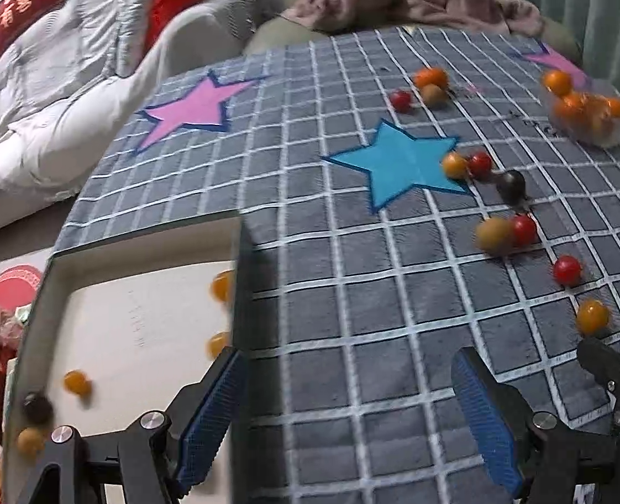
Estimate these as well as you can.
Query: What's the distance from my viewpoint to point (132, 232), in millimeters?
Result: 250 mm
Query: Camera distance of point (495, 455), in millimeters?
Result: 66 mm
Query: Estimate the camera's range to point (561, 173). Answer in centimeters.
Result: 24.6 cm
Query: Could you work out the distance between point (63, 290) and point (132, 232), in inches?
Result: 4.3 in
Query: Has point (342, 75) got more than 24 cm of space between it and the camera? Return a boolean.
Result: True
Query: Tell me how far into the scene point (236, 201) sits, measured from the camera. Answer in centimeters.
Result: 29.5 cm
